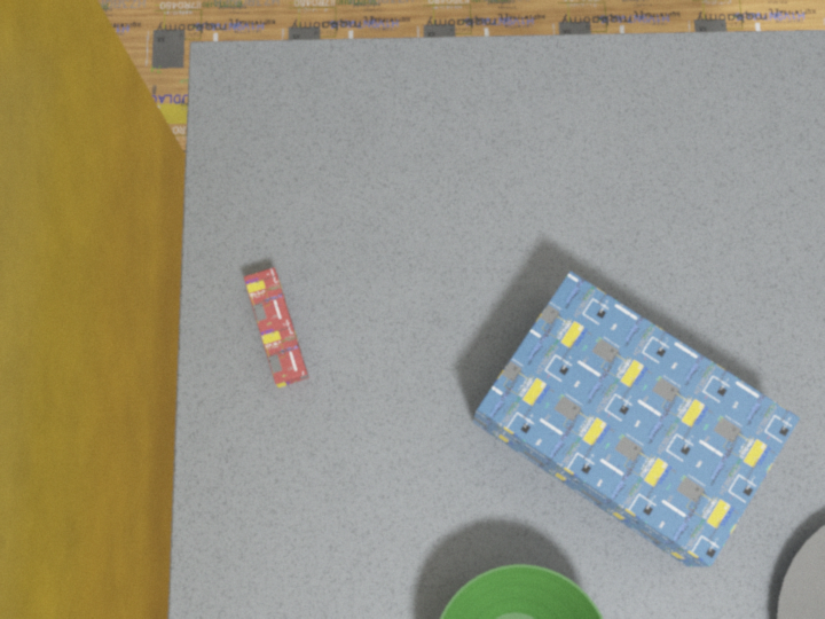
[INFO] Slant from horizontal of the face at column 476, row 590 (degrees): 62
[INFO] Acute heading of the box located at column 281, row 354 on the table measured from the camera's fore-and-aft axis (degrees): 16
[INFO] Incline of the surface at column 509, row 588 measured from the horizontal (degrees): 59
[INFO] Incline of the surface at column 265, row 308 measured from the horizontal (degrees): 0
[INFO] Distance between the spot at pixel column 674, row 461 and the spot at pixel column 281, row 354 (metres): 0.378
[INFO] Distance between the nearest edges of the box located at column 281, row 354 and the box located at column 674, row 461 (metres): 0.165
